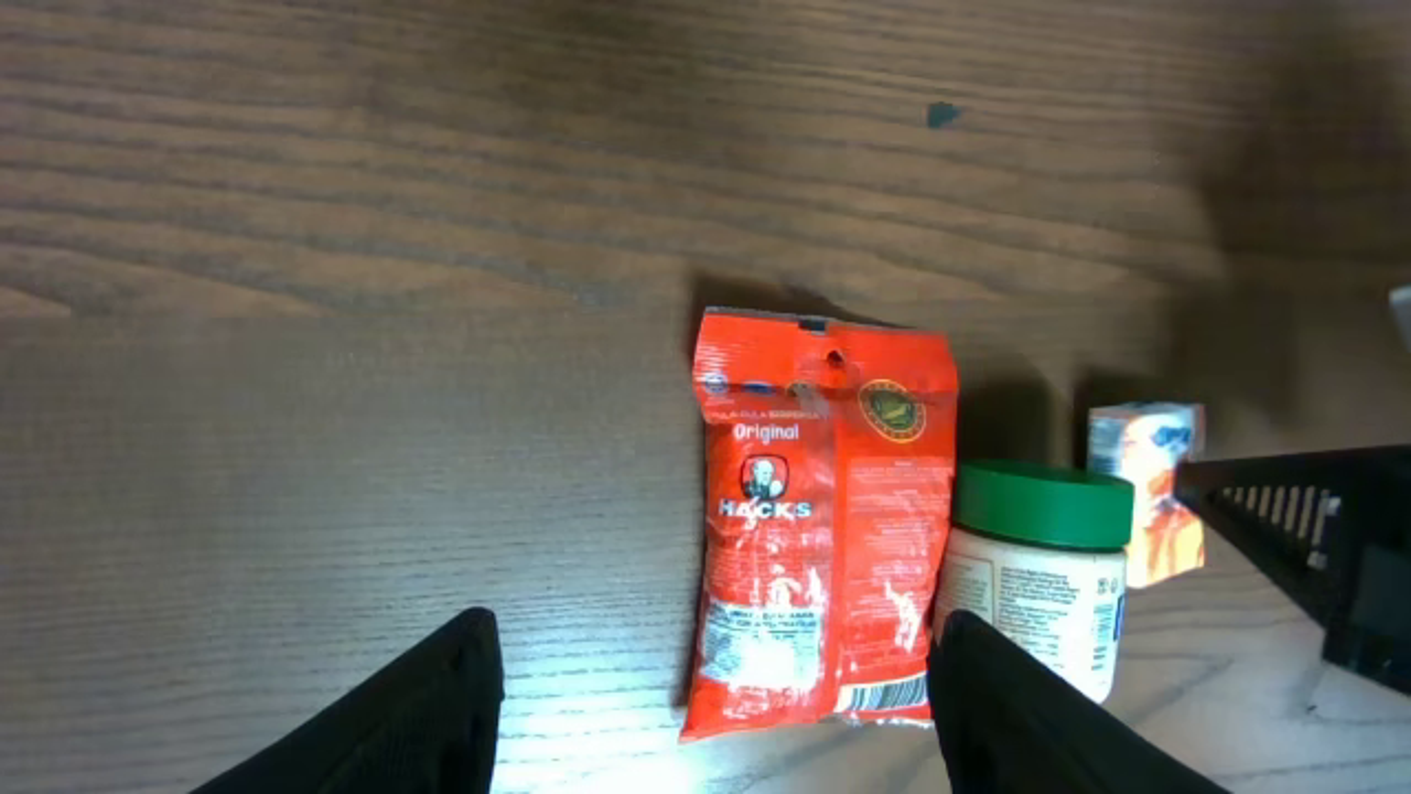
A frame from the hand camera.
Operator: Tapping the green lid on its left edge sends it which way, away from the centre or toward the centre of the image?
Robot: away from the centre
Operator: Suppose the green lid leans over sideways onto the red foil snack pouch. Which side of the green lid should be propped, right or left, camera's view?
Robot: left
Operator: If the red foil snack pouch were used as a stand-in for the size of the green lid, would that underestimate or overestimate the size of the green lid?
Robot: overestimate
